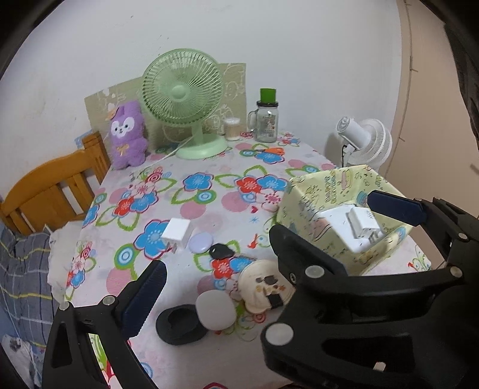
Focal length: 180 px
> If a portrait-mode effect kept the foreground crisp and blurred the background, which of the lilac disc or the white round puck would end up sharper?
The white round puck
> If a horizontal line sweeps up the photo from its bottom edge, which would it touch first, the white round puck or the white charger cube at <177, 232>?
The white round puck
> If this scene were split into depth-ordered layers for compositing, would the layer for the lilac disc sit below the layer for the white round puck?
Yes
